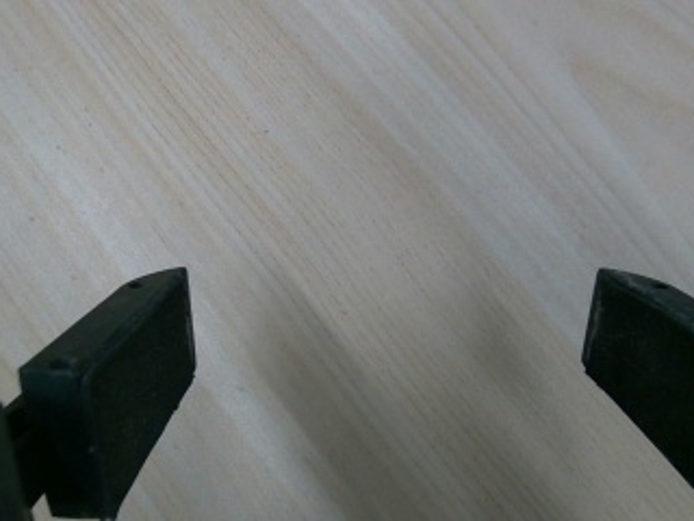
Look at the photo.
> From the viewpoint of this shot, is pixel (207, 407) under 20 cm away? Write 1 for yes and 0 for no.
1
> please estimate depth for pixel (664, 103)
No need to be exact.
Around 13 cm
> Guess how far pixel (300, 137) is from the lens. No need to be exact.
Around 13 cm
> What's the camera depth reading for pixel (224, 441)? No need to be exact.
Around 12 cm
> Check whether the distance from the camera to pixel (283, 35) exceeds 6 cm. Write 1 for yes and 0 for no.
1
